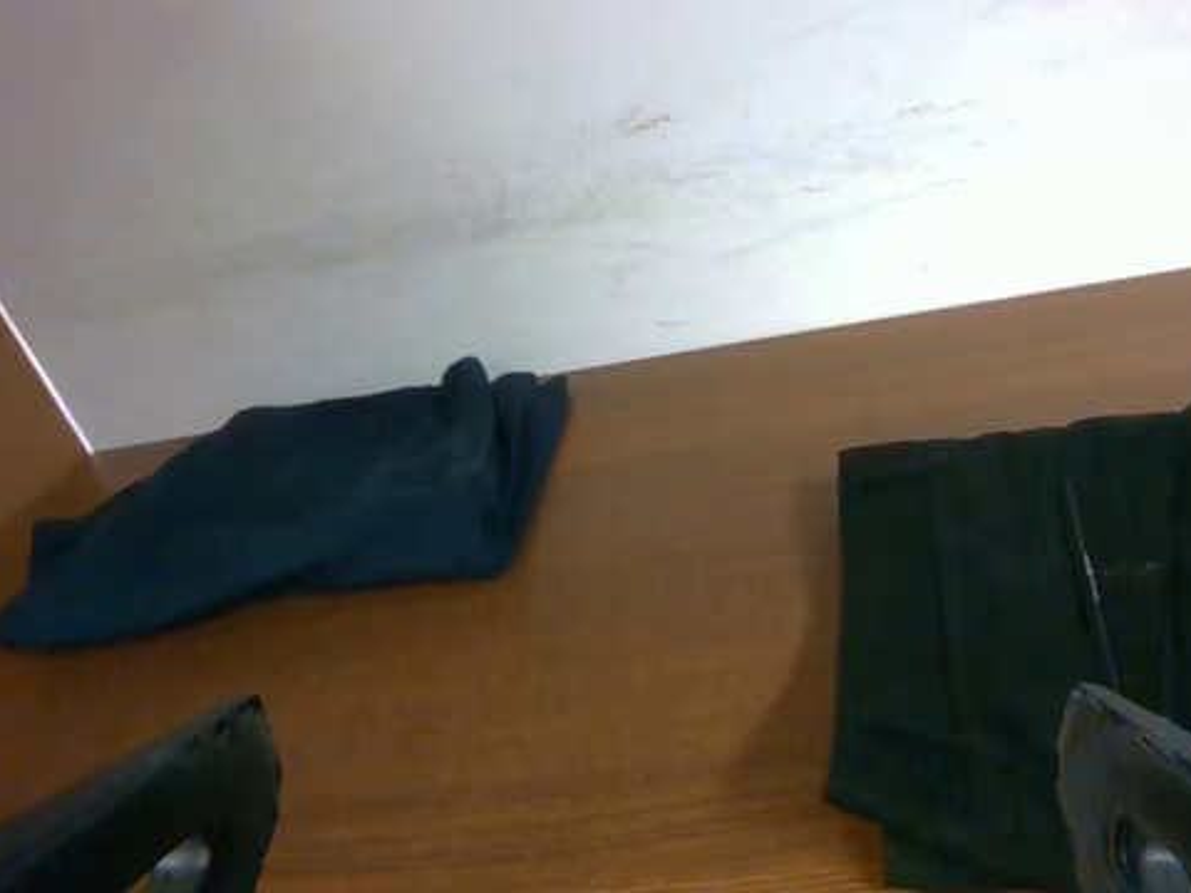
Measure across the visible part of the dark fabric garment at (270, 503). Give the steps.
True size ~ 31.8 cm
Edges: (34, 544), (552, 455)
Size in pixels = sqrt((552 - 34)**2 + (544 - 455)**2) = 526 px
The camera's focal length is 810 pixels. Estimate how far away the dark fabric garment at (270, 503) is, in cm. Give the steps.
Depth = focal length * true size / size in pixels = 810 * 31.8 / 526 = 49.0 cm
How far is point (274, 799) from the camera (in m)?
0.096
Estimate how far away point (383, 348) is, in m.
0.648
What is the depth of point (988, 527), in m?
0.372
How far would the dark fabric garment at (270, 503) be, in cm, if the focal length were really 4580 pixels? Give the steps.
Depth = focal length * true size / size in pixels = 4580 * 31.8 / 526 = 276.9 cm
